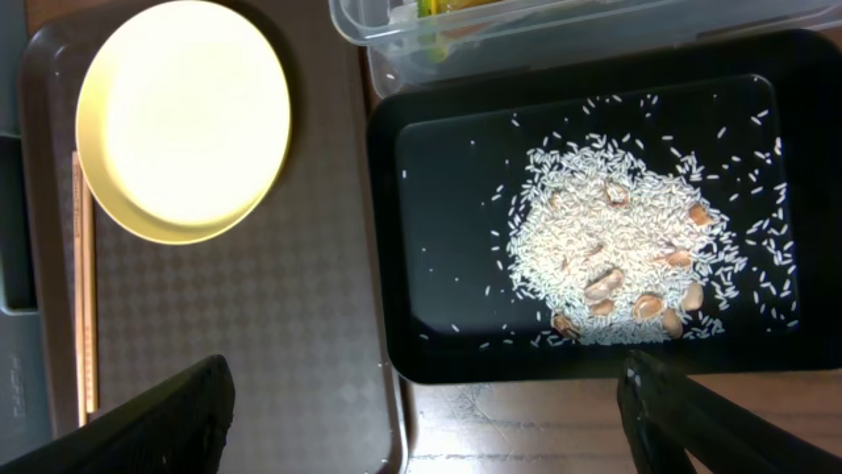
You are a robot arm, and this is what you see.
(1) Could you work out the full three-part move from my fingertips to the black tray near x=787, y=61? No need to be exact.
Solution: Relative to the jaws and in their own frame, the black tray near x=787, y=61 is 22 centimeters to the right, 6 centimeters up and 20 centimeters forward.
(2) In gripper-forward terms, how far away is the brown serving tray near x=258, y=296 from the tips? No need to be exact.
Solution: Projected onto the approach axis, the distance from the fingertips to the brown serving tray near x=258, y=296 comes to 21 centimeters.
(3) How far does the brown serving tray near x=258, y=296 sit to either side of the jaws? No need to be exact.
Solution: The left/right gap between the gripper fingers and the brown serving tray near x=258, y=296 measures 12 centimeters to the left.
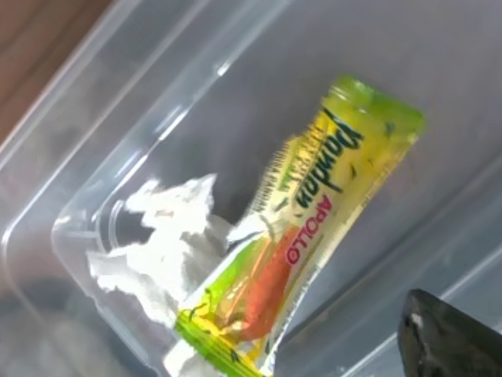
(4) In gripper-forward terms, how far away is the snack wrapper near x=332, y=165 from the tips? No need to be exact.
Solution: Projected onto the approach axis, the distance from the fingertips to the snack wrapper near x=332, y=165 comes to 10 centimeters.
(5) How far does the snack wrapper near x=332, y=165 sit to either side of the jaws? No need to be exact.
Solution: The left/right gap between the gripper fingers and the snack wrapper near x=332, y=165 measures 6 centimeters to the right.
